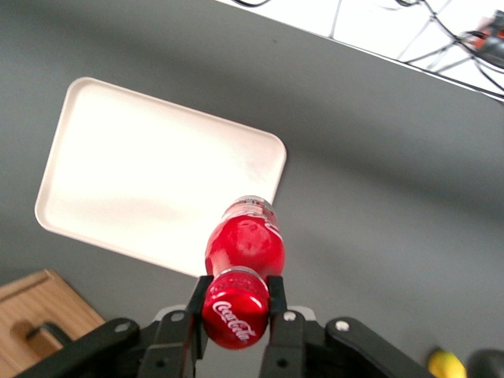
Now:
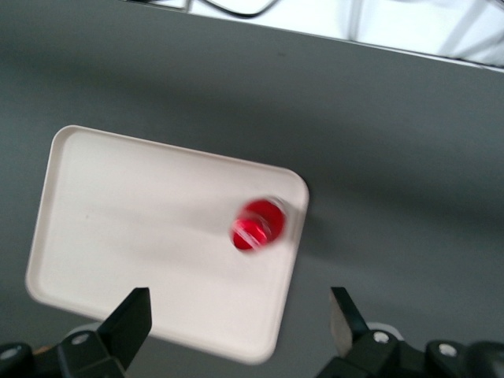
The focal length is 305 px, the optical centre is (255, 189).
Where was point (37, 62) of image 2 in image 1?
[56, 17]
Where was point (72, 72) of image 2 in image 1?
[90, 30]
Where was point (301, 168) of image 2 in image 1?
[282, 134]
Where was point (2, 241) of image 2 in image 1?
[12, 175]
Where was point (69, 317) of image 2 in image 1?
[70, 243]
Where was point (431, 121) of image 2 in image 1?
[383, 108]
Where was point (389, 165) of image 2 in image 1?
[349, 139]
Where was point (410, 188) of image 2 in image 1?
[363, 158]
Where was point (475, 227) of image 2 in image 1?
[406, 191]
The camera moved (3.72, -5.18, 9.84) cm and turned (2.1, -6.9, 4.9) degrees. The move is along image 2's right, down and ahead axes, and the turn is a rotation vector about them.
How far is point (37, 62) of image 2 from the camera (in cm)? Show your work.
In image 1: (56, 17)
Lens distortion: small
With the camera's turn undone = (56, 17) rotated by (-2.1, 6.9, -4.9) degrees = (96, 57)
Shift in x = 96 - 37 = 59 px
Pixels from centre = 96 - 255 = -159 px
Depth = (focal length * move right - pixels from centre * move ahead) / shift = (305 * 3.72 - (-159) * 9.84) / 59 = (1134.6 - (-1564.56)) / 59 = 2699.16 / 59 = 45.7 cm
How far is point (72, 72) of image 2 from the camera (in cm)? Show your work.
In image 1: (90, 30)
Lens distortion: small
With the camera's turn undone = (90, 30) rotated by (-2.1, 6.9, -4.9) degrees = (126, 64)
Shift in x = 126 - 72 = 54 px
Pixels from centre = 126 - 255 = -129 px
Depth = (focal length * move right - pixels from centre * move ahead) / shift = (305 * 3.72 - (-129) * 9.84) / 54 = (1134.6 - (-1269.36)) / 54 = 2403.96 / 54 = 44.5 cm
